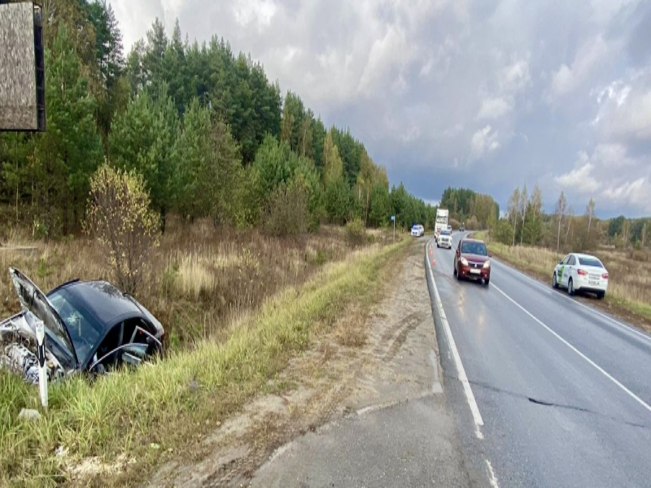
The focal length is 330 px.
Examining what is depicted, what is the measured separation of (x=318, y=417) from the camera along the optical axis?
3.84m

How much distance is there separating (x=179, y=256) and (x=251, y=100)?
40.5 m

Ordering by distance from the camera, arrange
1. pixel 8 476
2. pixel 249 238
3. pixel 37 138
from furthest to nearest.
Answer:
1. pixel 249 238
2. pixel 37 138
3. pixel 8 476

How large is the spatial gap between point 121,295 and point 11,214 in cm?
1264

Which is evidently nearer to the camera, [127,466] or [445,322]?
[127,466]

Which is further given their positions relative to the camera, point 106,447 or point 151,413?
point 151,413

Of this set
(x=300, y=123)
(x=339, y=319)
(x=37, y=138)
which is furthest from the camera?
(x=300, y=123)

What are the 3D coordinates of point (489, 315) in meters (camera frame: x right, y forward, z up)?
(4.95, 9.91, -2.18)

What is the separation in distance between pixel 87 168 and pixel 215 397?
15.6 m

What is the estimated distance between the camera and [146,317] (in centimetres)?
615

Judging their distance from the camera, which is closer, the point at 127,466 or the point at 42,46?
the point at 127,466

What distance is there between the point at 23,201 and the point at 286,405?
17.7m

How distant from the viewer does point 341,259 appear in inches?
806

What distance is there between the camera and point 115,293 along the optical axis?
6.58 m

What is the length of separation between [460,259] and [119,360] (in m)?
14.8

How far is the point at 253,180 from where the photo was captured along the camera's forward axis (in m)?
23.4

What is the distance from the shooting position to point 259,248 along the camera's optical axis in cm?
1767

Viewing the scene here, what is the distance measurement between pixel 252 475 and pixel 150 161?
17876 millimetres

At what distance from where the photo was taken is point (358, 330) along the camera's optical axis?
23.5 feet

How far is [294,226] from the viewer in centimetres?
2188

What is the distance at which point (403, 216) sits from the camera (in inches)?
3108

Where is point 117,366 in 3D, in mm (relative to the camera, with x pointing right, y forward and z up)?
(-3275, 5168, -1931)

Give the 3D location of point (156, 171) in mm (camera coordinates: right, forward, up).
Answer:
(-8974, 17391, 3846)
